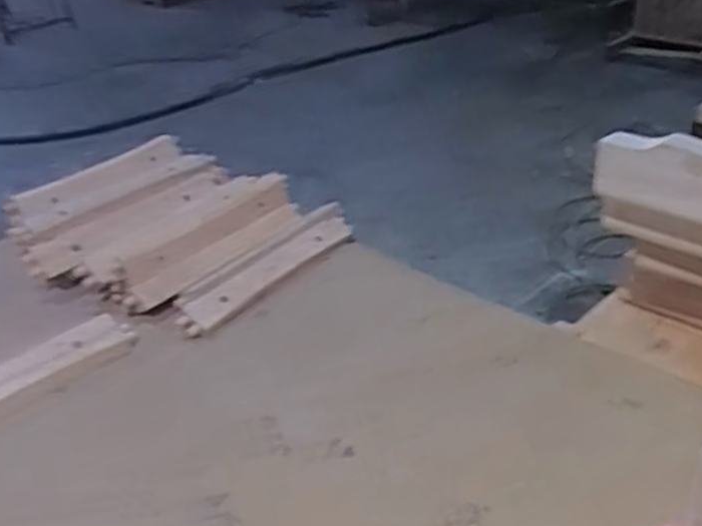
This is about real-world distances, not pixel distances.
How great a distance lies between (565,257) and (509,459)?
1718 millimetres

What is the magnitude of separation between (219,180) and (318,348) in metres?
0.359

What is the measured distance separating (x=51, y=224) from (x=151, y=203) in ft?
0.409

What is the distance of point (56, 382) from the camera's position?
836 mm

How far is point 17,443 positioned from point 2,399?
0.056 metres

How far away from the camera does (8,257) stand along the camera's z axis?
99.2cm

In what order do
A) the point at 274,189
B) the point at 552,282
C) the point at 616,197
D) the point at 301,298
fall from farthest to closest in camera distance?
1. the point at 552,282
2. the point at 274,189
3. the point at 301,298
4. the point at 616,197

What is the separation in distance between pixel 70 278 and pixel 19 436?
0.233m

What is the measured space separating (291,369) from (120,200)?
394mm

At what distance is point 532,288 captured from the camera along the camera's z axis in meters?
2.222

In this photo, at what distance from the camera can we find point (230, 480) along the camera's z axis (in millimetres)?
703

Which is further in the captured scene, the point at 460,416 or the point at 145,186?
the point at 145,186

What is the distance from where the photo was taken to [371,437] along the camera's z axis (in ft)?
2.345

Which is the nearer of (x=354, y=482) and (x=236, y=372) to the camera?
(x=354, y=482)

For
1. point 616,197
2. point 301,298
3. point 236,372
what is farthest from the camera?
point 301,298

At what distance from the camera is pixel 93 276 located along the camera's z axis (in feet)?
3.054

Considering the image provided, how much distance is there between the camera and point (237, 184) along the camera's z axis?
104.6 cm

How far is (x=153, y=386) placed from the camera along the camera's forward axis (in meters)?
0.833

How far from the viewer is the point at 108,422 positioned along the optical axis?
0.794 meters

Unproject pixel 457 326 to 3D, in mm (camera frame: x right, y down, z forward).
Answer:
(120, 71, 852)

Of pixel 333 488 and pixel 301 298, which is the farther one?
pixel 301 298

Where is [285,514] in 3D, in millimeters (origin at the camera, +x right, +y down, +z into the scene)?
(-54, 211, 661)

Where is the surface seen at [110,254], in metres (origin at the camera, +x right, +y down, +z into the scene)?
(-0.276, -0.010, 0.927)
